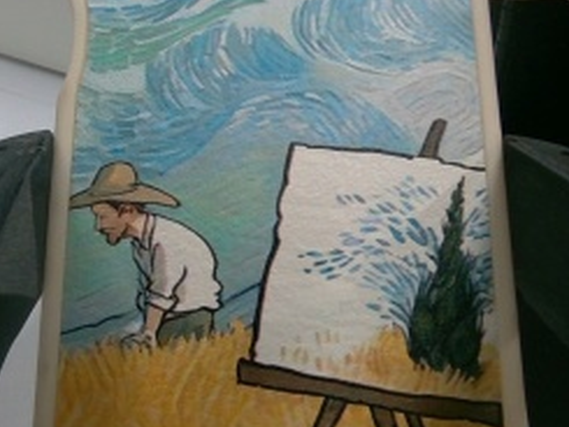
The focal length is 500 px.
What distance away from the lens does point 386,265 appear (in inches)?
3.29

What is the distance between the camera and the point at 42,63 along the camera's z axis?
28.9cm

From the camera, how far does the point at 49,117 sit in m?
0.264

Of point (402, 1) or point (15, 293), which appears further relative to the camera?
point (402, 1)

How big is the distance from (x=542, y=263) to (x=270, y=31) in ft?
0.203

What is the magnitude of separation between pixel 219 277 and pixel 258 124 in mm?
28

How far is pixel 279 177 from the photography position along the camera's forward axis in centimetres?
8.7

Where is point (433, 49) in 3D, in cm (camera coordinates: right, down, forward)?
(2.8, -3.1, 9.5)

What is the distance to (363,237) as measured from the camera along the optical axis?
0.085 meters

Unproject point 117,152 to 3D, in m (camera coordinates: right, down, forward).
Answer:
(-0.030, -0.011, 0.087)

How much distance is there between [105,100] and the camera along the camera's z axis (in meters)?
0.089

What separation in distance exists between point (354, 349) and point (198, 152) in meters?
0.042

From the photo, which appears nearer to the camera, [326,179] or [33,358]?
[326,179]

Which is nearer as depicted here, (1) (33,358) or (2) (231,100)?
(2) (231,100)

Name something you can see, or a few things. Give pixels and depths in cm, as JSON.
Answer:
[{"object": "case", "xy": [282, 263], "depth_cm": 8.3}]

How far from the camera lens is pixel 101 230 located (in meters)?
0.082

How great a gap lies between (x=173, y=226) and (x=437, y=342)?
4.6 centimetres

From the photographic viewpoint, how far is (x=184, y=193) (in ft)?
0.280
